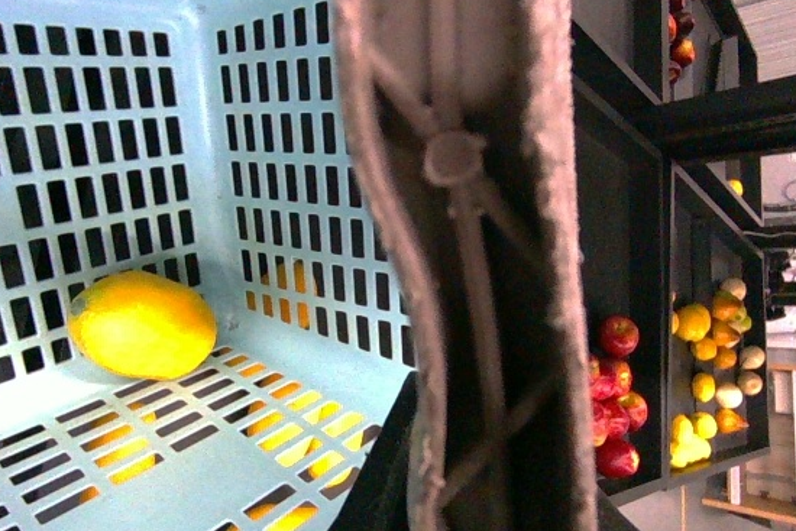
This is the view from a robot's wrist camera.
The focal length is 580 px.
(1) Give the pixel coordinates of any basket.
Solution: <80, 102>
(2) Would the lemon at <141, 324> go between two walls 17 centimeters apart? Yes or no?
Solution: yes
